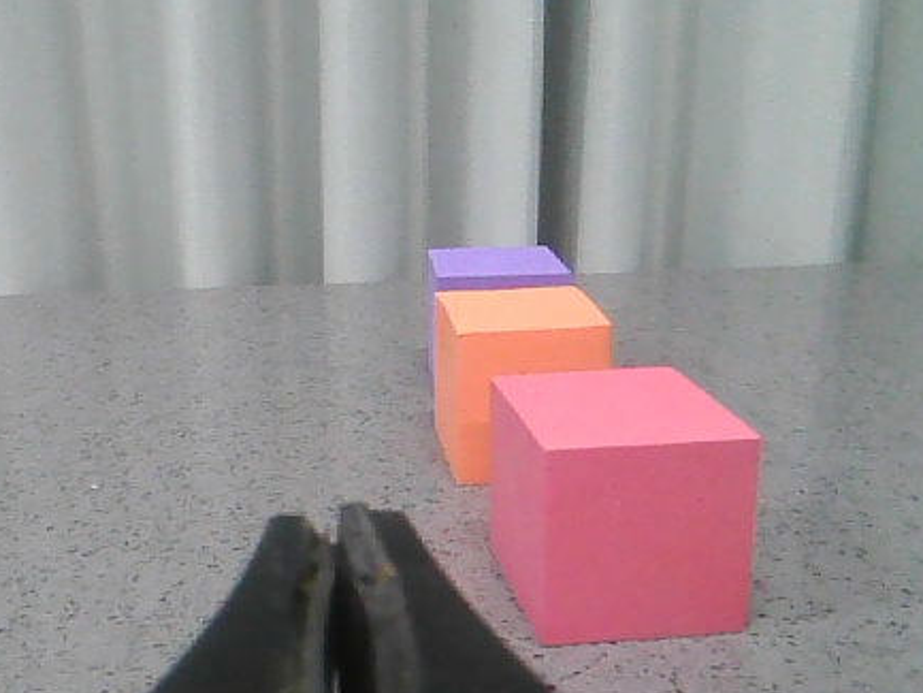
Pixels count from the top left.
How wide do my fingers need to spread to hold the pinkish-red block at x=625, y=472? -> 7.8 cm
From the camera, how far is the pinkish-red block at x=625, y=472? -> 28.2 cm
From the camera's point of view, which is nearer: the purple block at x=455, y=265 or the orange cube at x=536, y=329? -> the orange cube
